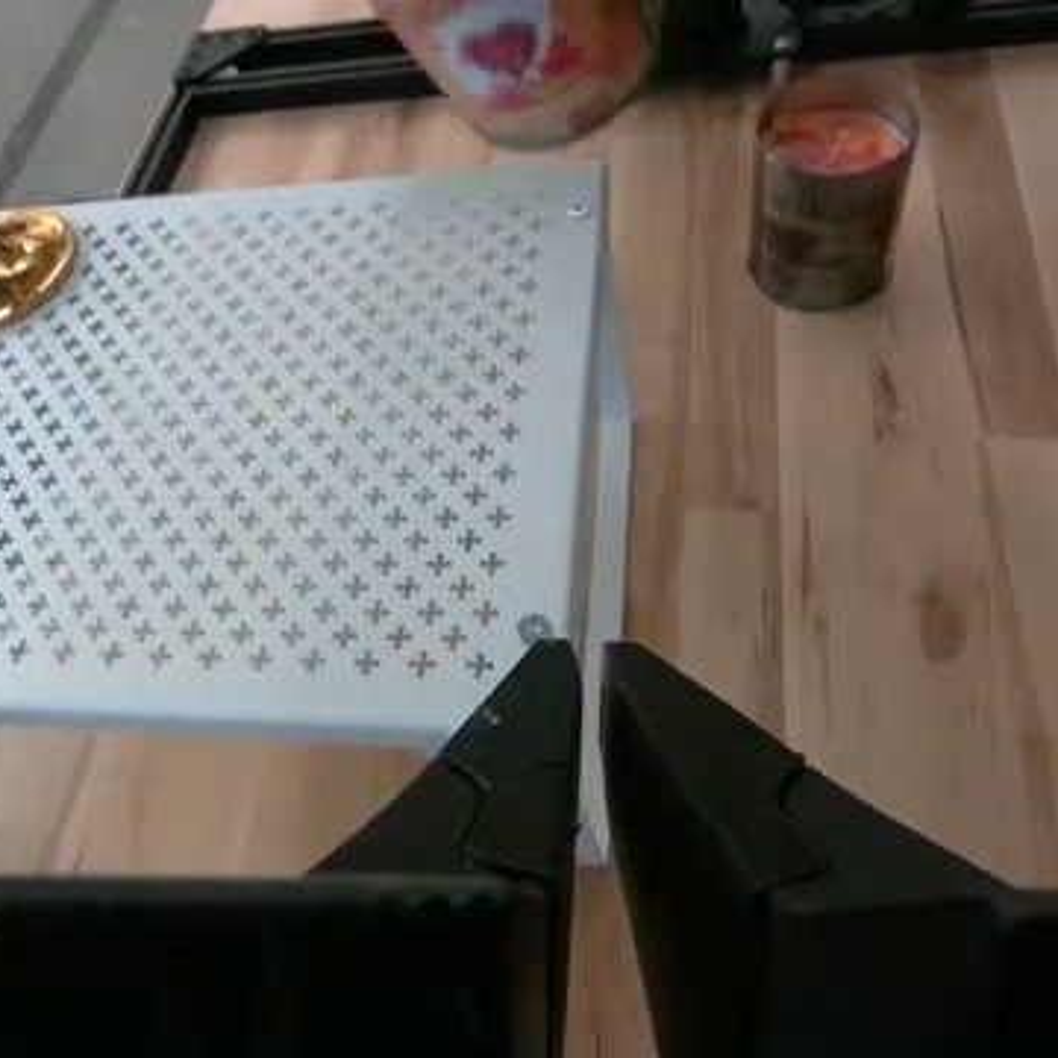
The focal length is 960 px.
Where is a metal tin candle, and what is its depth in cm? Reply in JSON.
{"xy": [839, 127], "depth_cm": 47.4}
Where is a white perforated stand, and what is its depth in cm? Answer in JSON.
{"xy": [218, 504], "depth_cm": 30.8}
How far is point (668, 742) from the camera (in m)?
0.08
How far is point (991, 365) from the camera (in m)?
0.47
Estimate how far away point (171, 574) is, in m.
0.30
